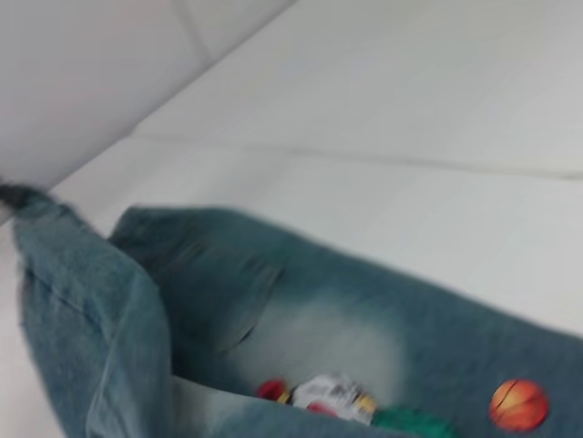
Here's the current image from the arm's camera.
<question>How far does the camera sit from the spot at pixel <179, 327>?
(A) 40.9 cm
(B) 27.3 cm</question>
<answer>A</answer>
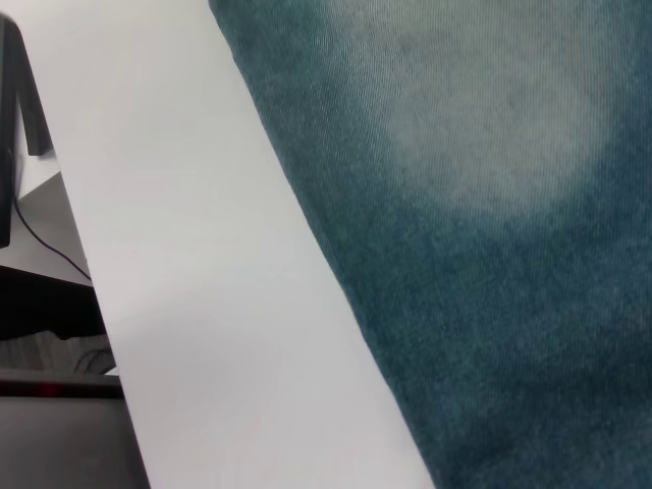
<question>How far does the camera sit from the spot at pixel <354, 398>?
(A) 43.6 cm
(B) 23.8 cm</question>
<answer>B</answer>
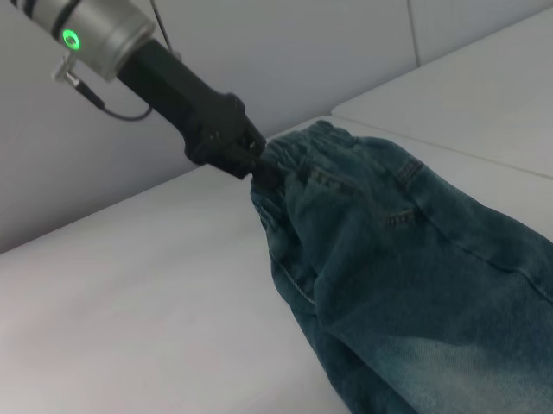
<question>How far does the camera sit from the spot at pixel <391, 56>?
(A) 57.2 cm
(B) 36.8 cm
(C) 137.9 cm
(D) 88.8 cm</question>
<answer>D</answer>
